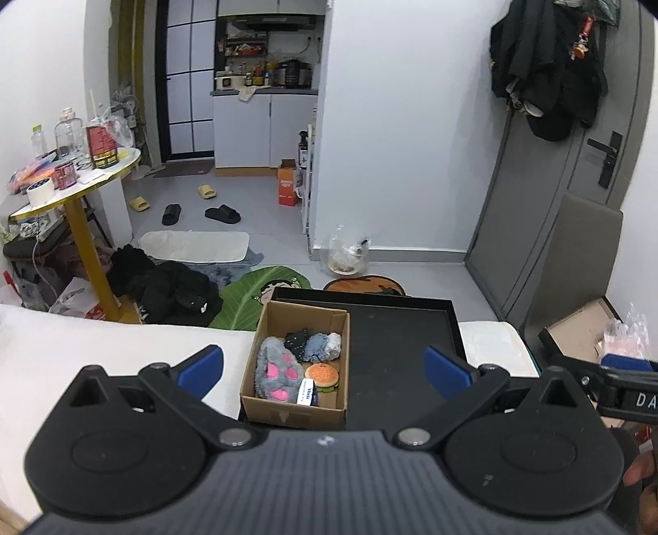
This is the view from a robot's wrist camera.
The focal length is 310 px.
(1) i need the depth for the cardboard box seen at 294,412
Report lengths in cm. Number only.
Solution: 40.8
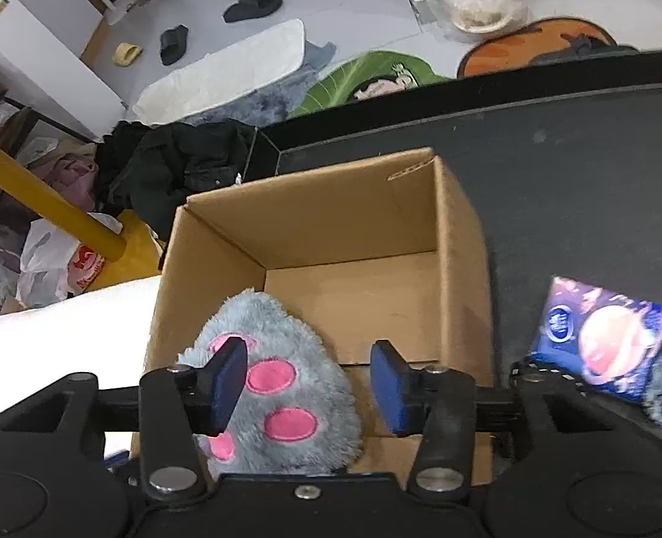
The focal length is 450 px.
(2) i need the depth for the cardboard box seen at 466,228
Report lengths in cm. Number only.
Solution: 20.6
